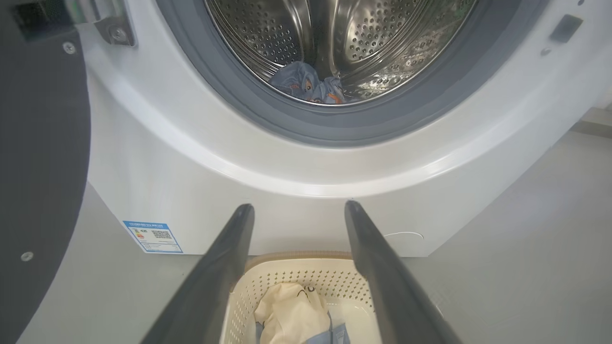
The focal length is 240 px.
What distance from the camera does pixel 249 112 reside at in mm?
245

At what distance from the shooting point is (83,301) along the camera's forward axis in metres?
0.371

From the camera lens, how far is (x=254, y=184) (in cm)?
30.3

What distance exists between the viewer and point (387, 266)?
71 millimetres

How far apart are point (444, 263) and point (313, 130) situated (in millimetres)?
448

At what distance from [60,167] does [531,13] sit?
15.04 inches

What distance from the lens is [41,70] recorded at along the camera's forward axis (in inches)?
5.15

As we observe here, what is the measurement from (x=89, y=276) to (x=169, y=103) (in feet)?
1.270

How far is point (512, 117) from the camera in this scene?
0.847ft

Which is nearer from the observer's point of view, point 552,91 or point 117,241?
point 552,91

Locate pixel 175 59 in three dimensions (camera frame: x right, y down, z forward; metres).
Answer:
(-0.109, -0.092, 0.200)

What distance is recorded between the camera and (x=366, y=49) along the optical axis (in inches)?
20.15

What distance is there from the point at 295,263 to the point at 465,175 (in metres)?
0.268

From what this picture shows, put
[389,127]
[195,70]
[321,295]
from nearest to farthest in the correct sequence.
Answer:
[195,70]
[389,127]
[321,295]

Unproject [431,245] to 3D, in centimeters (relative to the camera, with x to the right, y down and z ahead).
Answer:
(25.6, 15.7, 47.3)

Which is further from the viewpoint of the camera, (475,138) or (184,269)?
(184,269)

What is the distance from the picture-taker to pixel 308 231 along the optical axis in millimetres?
397

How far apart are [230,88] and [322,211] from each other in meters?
0.214

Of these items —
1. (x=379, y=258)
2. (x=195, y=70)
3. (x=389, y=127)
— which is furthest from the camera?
(x=389, y=127)

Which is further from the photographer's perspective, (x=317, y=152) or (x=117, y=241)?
(x=117, y=241)

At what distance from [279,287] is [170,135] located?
27.2cm

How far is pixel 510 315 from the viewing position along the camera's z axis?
0.440 metres

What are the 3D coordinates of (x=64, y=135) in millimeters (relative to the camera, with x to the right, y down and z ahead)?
(-162, -22, 156)
